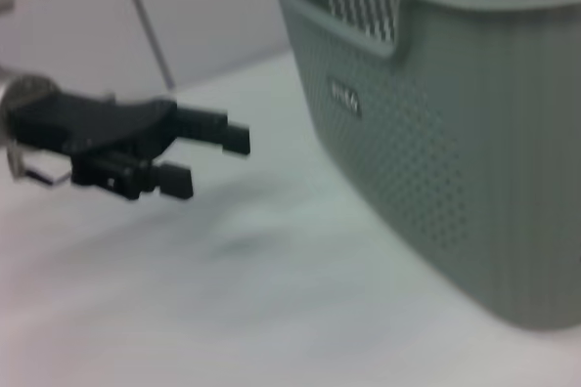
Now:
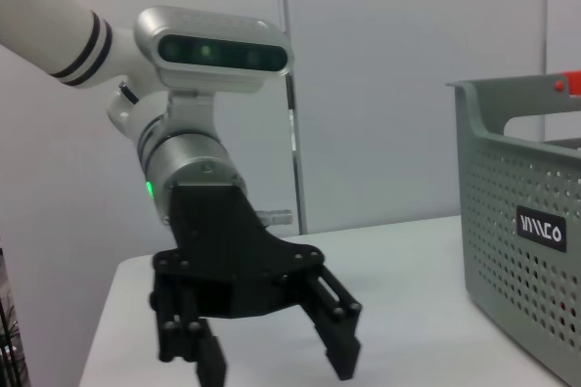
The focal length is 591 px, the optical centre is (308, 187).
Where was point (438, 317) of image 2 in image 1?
[291, 167]
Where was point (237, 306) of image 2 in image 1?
moved
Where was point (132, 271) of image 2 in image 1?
[5, 165]
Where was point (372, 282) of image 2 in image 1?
hidden
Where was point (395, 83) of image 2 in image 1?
out of view
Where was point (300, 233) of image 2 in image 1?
[171, 86]
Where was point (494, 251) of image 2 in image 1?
[322, 108]
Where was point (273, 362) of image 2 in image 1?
[142, 246]
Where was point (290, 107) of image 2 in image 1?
out of view
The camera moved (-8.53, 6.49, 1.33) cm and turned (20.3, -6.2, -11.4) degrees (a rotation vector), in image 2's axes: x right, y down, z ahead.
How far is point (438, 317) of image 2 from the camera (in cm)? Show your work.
Match in image 1: (291, 167)
Lens distortion: small
Without the rotation = (291, 167) rotated by (-20.3, 6.2, 11.4) degrees = (339, 386)
Parallax in x = 339 − 438 = -99 px
Pixels from centre = 339 − 308 = 31 px
Depth = (focal length × move right − pixels from centre × move ahead) ÷ parallax = (591 × (-8.53) − 31 × 1.33) ÷ (-99) = (-5041.23 − 41.23) ÷ (-99) = -5082.46 ÷ (-99) = 51.3 cm
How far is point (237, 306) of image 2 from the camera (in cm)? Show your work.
Match in image 1: it moved, so can't triangulate
Estimated depth ≈ 32.9 cm
